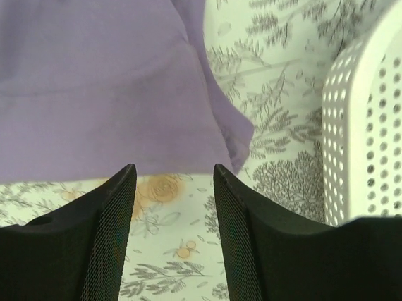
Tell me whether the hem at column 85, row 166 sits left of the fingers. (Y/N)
Y
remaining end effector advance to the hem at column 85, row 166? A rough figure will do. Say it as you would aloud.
Five centimetres
